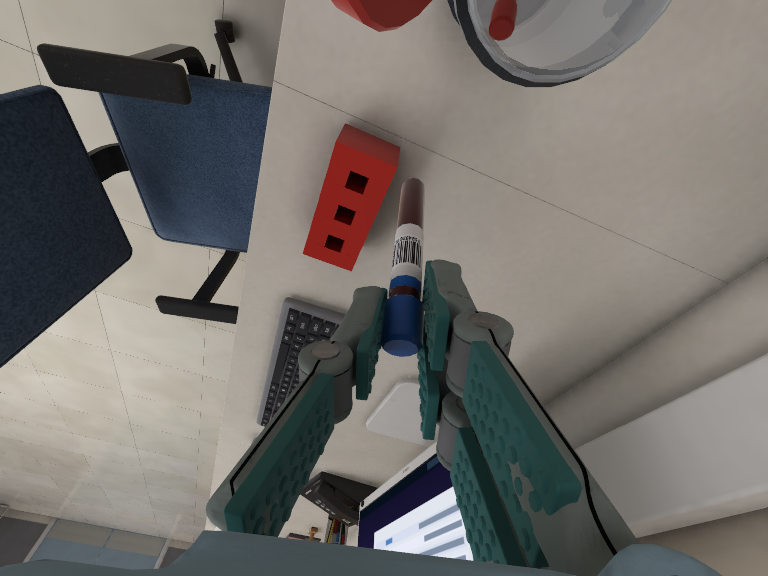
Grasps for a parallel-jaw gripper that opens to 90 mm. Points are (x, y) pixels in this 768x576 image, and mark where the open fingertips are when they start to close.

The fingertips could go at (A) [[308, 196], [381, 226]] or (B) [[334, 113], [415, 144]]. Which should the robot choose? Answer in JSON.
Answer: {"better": "A", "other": "slips"}

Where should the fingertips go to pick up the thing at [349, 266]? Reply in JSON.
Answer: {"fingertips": [[313, 186], [383, 214]]}

